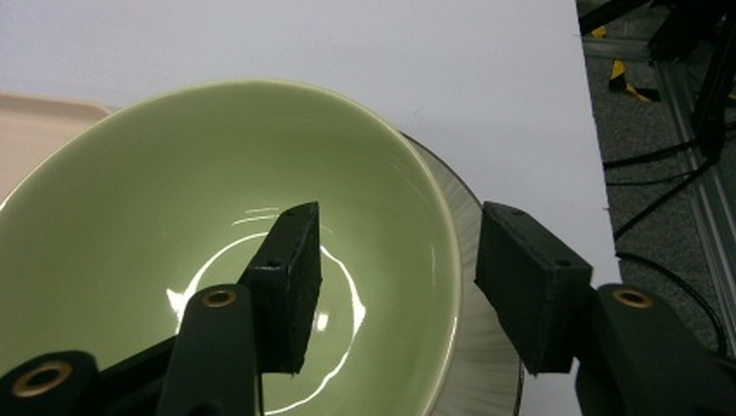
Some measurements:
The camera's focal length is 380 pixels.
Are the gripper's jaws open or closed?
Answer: The gripper's jaws are open.
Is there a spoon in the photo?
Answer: No, there is no spoon in view.
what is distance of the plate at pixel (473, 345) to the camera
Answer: Roughly 123 mm.
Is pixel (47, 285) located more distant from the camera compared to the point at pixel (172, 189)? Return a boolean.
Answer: False
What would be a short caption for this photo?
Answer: Robot gripper over a green bowl
